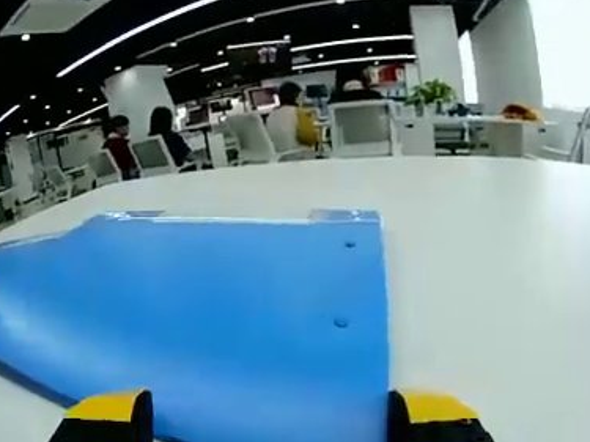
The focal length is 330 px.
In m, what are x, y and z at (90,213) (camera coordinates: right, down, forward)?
(-0.402, -0.022, 0.569)

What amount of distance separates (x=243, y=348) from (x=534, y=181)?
0.49 m

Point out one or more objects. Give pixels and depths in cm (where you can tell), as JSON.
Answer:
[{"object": "blue folder", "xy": [199, 323], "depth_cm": 16.8}, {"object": "long white tabletop", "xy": [578, 291]}]

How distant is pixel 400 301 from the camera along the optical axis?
0.622ft

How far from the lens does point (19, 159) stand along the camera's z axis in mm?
4340

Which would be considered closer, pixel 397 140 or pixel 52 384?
pixel 52 384

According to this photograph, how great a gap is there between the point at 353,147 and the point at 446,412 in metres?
2.38

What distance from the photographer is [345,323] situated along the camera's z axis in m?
0.16

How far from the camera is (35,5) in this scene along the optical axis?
6.362ft

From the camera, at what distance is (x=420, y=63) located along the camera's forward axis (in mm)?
5263

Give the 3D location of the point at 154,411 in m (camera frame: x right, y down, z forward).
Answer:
(-0.056, 0.078, 0.111)

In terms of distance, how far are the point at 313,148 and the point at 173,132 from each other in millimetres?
1300

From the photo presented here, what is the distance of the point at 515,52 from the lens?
3.74 m

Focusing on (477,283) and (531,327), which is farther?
(477,283)

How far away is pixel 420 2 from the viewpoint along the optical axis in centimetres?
478.2

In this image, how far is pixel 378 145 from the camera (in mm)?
2308

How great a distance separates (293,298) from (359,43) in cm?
679.7
